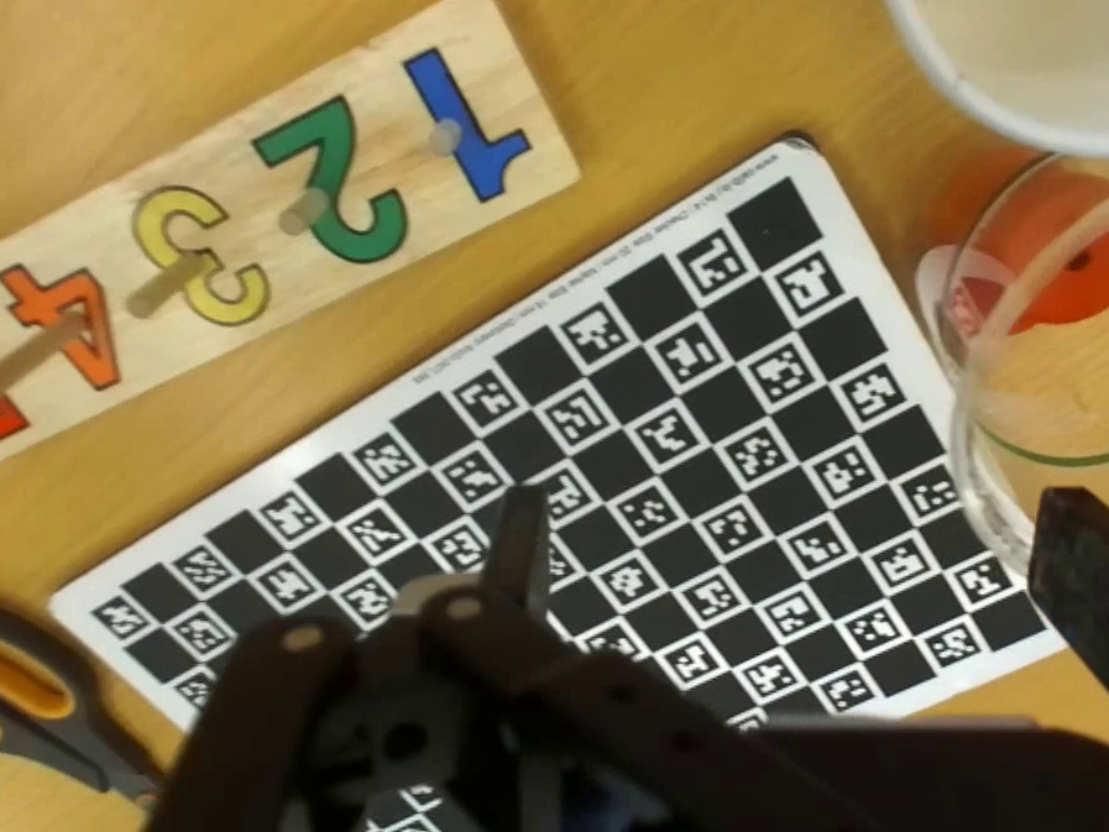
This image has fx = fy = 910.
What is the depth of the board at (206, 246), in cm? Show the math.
Actual size ≈ 5.3 cm
Endpoints: (159, 157), (255, 338)
Size in the image = √((255 - 159)² + (338 - 157)²) = 205 px
Depth = focal length · actual size / size in the image = 910 · 5.3 / 205 = 23.5 cm
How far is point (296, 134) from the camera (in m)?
0.232
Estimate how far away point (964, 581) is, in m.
0.298
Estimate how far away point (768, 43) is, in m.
0.233
